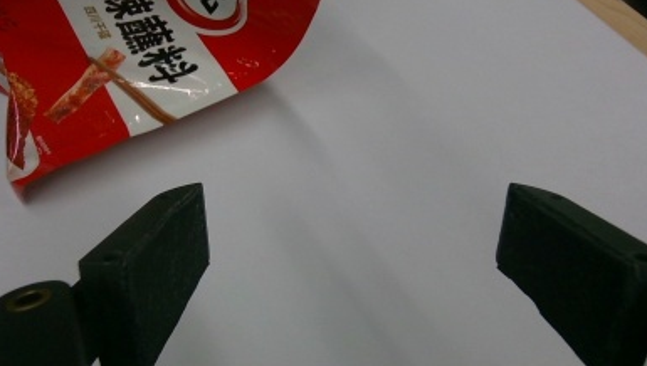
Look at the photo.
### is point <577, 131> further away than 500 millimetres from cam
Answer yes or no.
no

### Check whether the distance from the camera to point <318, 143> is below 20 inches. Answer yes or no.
yes

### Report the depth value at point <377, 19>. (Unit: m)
0.265 metres

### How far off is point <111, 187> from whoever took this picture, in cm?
18.4 centimetres

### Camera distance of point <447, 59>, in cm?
25.8 centimetres

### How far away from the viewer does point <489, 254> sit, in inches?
7.8 inches

